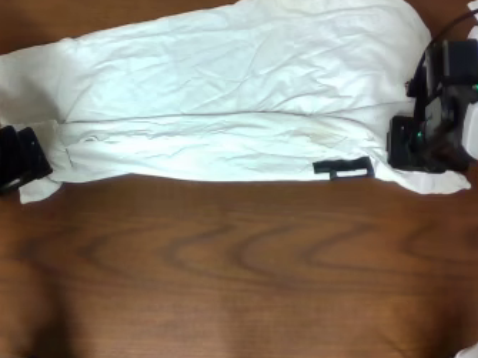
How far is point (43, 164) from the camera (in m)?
0.773
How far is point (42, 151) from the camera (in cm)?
77.8
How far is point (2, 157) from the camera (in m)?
0.737
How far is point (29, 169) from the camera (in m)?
0.751
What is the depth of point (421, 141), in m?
0.807
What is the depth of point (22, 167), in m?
0.751
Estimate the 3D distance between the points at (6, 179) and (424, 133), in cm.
50.1
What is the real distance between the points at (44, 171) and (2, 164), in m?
0.053
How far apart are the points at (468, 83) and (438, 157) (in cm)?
10.8
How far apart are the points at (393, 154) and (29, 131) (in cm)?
46.1
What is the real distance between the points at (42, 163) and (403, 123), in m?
0.462
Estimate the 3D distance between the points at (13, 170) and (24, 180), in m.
0.018
